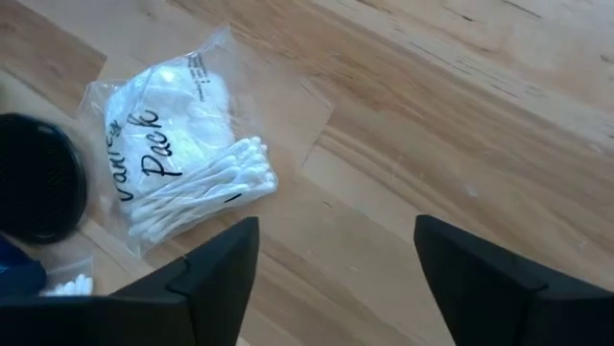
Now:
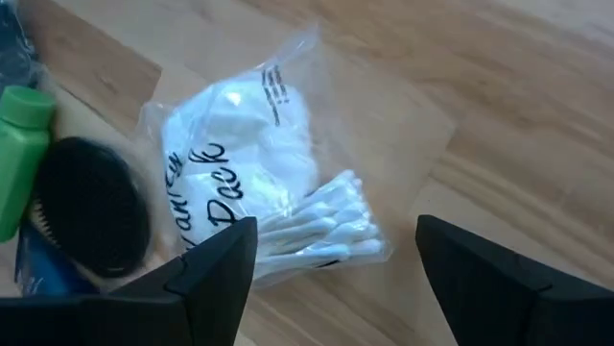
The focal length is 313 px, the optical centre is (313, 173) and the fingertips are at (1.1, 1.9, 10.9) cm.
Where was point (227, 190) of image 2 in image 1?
[159, 149]
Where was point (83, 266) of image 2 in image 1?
[9, 235]
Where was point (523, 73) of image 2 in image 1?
[374, 71]
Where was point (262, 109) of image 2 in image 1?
[190, 87]
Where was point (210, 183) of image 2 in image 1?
[145, 142]
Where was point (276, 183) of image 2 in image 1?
[200, 144]
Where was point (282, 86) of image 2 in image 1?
[204, 69]
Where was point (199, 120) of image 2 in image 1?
[137, 94]
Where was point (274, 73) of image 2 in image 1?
[198, 59]
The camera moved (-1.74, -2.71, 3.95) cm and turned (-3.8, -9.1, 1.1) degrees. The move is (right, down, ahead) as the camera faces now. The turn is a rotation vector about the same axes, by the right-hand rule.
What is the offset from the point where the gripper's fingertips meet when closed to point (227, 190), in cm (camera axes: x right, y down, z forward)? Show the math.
Match in image 1: (159, 149)
Lens distortion: small
Without the rotation = (159, 149) rotated by (3.8, 9.1, -1.1) degrees = (215, 132)
Parallax in y = 132 − 190 = -58 px
Pixels from centre = 132 − 173 = -41 px
Depth = (focal length × move down − pixels from centre × move ahead) ÷ parallax = (313 × (-2.71) − (-41) × 3.95) ÷ (-58) = (-848.23 − (-161.95)) ÷ (-58) = -686.28 ÷ (-58) = 11.8 cm
Right of the camera = (x − centre x) × depth ÷ focal length = (227 − 313) × 11.8 ÷ 313 = -3.2 cm
Down from the camera = (y − centre y) × depth ÷ focal length = (190 − 173) × 11.8 ÷ 313 = 0.6 cm
From the fingertips = (right, down, depth) − fingertips = (-3.2, 0.6, 11.8) − (1.1, 1.9, 10.9) = (-4.3, -1.3, 0.9) cm
Would closing now pinch that exact spot? maybe
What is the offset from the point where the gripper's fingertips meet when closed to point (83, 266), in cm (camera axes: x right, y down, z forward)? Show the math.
Match in image 1: (9, 235)
Lens distortion: small
Without the rotation = (9, 235) rotated by (3.8, 9.1, -1.1) degrees = (97, 212)
Parallax in y = 212 − 266 = -54 px
Pixels from centre = 212 − 173 = 39 px
Depth = (focal length × move down − pixels from centre × move ahead) ÷ parallax = (313 × (-2.71) − 39 × 3.95) ÷ (-54) = (-848.23 − 154.05) ÷ (-54) = -1002.28 ÷ (-54) = 18.6 cm
Right of the camera ≈ -13.9 cm
Down from the camera ≈ 5.6 cm
From the fingertips = (right, down, depth) − fingertips = (-13.9, 5.6, 18.6) − (1.1, 1.9, 10.9) = (-15.0, 3.7, 7.7) cm
Would closing now pinch that exact spot? no
